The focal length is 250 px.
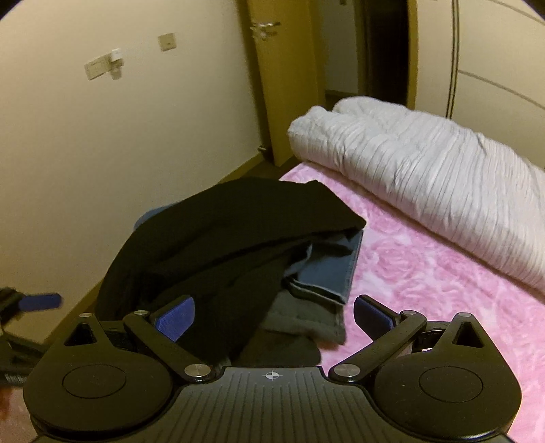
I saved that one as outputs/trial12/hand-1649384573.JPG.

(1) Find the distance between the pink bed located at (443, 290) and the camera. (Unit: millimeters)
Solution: 364 mm, roughly.
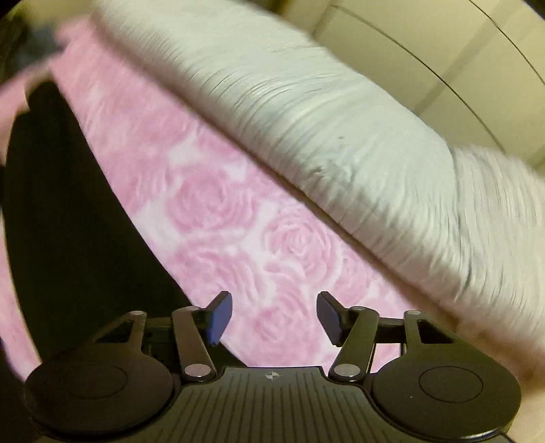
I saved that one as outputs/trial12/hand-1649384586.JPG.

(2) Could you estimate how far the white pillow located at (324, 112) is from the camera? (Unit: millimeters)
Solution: Maybe 352 mm.
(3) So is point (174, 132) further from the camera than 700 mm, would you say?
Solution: no
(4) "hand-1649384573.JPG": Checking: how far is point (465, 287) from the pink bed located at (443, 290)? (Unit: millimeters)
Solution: Estimated: 62 mm.
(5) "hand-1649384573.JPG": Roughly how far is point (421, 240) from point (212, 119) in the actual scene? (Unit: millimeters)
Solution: About 1252 mm, straight-line.
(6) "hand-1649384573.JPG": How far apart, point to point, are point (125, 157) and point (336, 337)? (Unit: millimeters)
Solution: Best guess: 1191 mm.
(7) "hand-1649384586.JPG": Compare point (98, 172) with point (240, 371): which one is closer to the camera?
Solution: That would be point (240, 371).
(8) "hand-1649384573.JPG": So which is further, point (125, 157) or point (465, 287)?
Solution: Point (125, 157) lies farther out.
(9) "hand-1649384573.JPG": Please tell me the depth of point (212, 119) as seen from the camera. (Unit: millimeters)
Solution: 1311 mm from the camera.
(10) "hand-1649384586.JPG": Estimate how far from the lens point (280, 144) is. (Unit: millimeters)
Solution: Approximately 349 mm.
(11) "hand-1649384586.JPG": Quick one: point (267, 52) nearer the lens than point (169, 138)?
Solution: no
